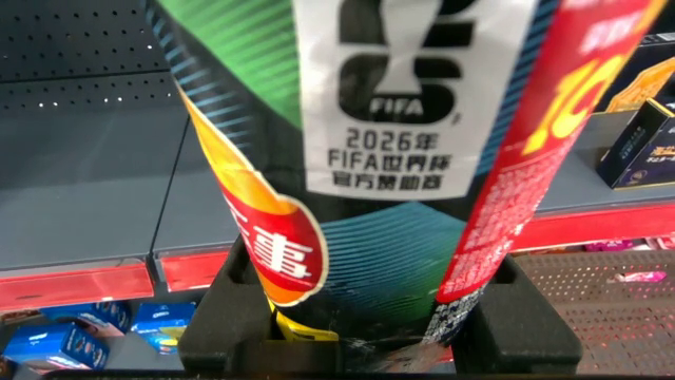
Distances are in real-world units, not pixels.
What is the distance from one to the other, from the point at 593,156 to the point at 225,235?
467mm

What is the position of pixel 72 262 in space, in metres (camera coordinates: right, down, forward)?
(-0.266, 0.073, 0.343)

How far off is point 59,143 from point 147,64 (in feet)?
0.533

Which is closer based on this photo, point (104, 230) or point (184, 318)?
point (104, 230)

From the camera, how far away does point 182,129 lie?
0.474 meters

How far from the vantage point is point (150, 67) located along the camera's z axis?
0.477 meters

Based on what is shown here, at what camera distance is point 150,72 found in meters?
0.483

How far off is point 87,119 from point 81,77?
0.200 feet

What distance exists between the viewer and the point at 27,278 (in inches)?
13.57

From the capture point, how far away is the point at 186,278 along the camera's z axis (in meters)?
0.380

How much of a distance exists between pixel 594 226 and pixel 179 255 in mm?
475

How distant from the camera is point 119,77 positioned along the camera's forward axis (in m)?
0.479

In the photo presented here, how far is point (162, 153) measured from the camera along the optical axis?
0.443 m

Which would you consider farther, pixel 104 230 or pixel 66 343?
pixel 66 343

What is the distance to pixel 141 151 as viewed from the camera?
448mm

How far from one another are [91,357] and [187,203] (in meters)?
0.480

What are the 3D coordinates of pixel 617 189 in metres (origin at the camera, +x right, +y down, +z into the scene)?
(0.341, -0.001, 0.411)

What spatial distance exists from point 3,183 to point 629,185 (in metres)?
0.771

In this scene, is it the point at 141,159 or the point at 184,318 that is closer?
the point at 141,159

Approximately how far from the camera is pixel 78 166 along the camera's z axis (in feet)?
1.433

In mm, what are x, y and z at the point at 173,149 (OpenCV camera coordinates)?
(-212, -53, 446)
